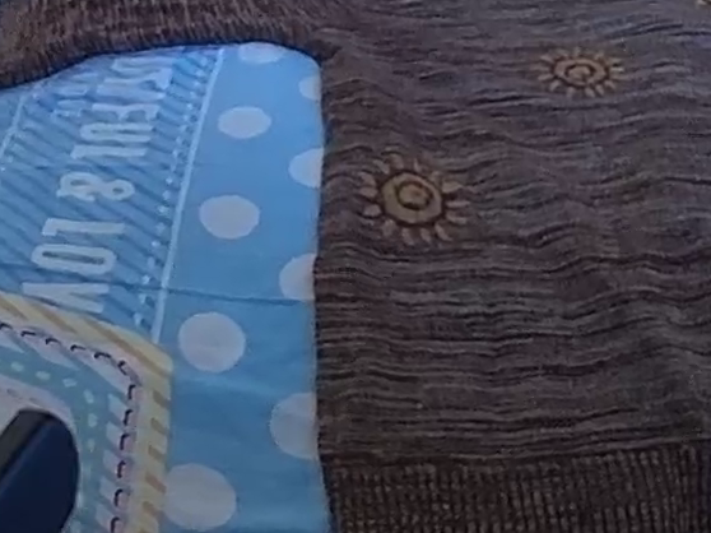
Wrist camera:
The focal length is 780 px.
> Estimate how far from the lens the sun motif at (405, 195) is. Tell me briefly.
14.8 inches from the camera.
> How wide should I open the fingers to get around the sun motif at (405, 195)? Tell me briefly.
My estimate is 2.1 inches.
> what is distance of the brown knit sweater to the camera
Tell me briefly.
It's about 14.8 inches away.
